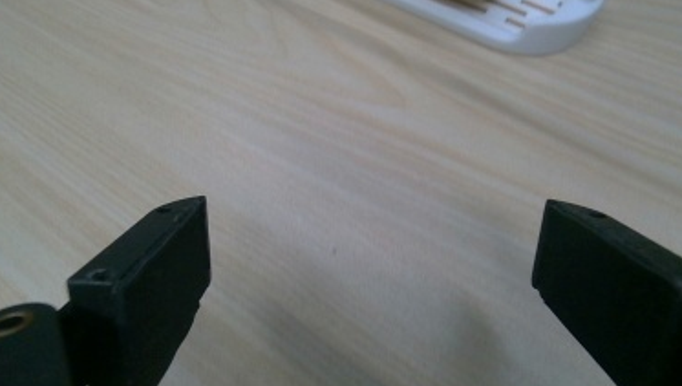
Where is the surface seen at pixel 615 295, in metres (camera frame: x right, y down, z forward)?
(0.049, 0.018, 0.072)

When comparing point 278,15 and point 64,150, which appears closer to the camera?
point 64,150

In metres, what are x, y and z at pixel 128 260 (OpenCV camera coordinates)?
(-0.034, 0.011, 0.064)

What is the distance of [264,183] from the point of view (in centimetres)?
14.0

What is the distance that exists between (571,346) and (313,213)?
3.38 inches

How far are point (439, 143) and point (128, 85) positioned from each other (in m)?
0.129

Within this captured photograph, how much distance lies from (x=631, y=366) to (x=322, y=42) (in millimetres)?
156

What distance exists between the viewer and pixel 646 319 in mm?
66

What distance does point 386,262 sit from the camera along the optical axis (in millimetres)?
126

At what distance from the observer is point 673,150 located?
0.490 feet

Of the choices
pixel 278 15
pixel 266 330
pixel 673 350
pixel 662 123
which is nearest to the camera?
pixel 673 350

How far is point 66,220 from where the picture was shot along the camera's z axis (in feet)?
0.434

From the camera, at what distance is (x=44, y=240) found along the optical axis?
128 millimetres

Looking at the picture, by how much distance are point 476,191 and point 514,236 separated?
0.065 ft

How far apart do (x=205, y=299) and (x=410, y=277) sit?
63 mm

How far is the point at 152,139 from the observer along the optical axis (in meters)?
0.149

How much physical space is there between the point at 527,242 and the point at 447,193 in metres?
0.030

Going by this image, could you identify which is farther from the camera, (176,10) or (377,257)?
(176,10)

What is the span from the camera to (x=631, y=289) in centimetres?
6.9

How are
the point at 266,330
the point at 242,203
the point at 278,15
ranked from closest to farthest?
the point at 266,330 → the point at 242,203 → the point at 278,15

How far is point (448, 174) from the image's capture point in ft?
0.468

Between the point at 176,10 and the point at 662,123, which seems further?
the point at 176,10

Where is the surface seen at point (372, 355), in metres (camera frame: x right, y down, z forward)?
(0.009, 0.046, 0.113)
